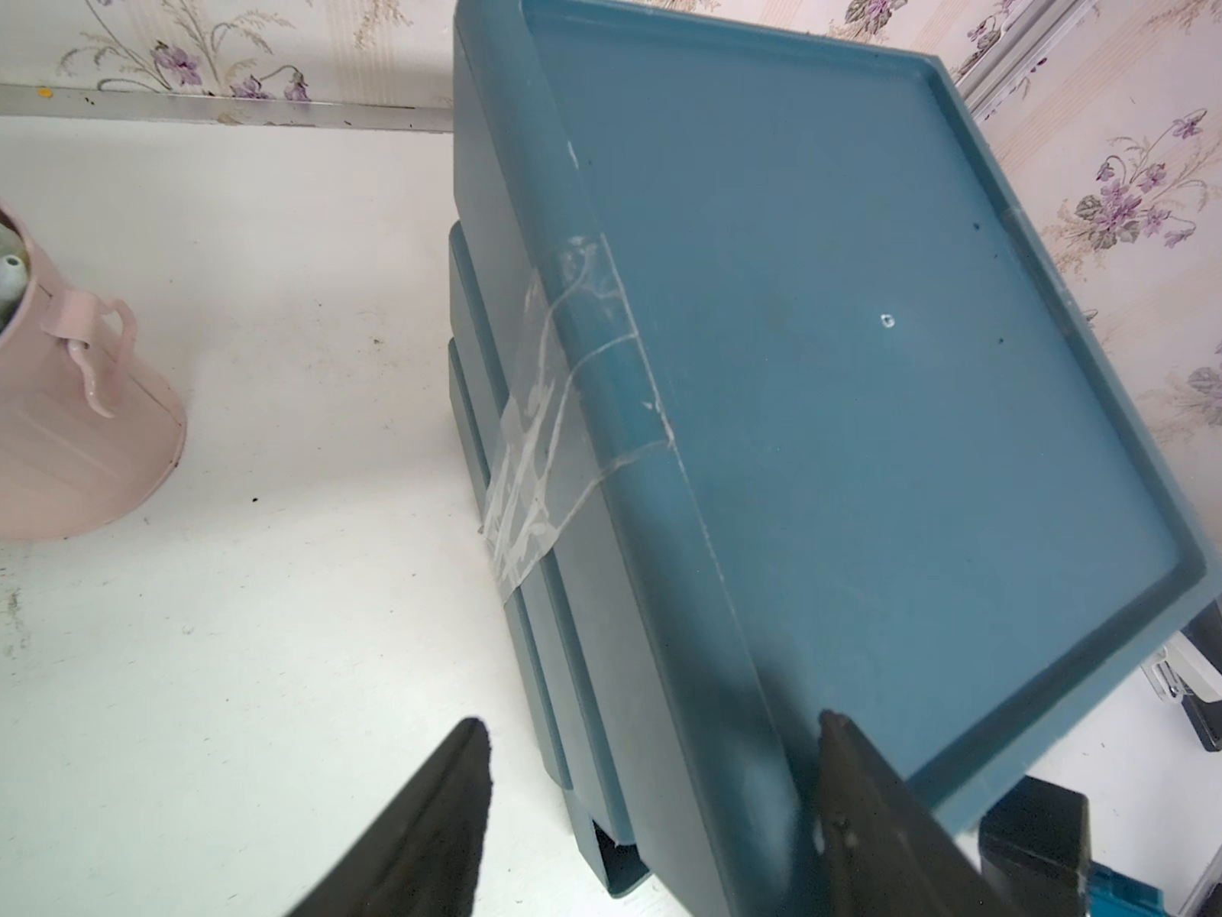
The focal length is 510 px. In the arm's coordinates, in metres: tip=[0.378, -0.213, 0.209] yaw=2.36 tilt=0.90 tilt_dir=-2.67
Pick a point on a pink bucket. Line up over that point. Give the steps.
Pink bucket: at (62, 422)
Where the gripper would land: (661, 743)
Error right in the picture: about -0.182 m
Error up in the picture: about 0.093 m
Picture right, in the arm's axes = (cos(yaw), sin(yaw)) = (cos(2.36), sin(2.36)) = (-0.710, 0.704)
Picture up, in the arm's axes = (-sin(yaw), cos(yaw)) = (-0.704, -0.710)
Move = error right * picture right + error up * picture up = -0.182 * (-0.710, 0.704) + 0.093 * (-0.704, -0.710) = (0.064, -0.194) m
Goal = tip + move = (0.378, -0.213) + (0.064, -0.194) = (0.442, -0.407) m
Distance to move = sqrt(0.064^2 + (-0.194)^2) = 0.204 m
Lined up already (within 0.02 m)? 0.204 >= 0.02, so no
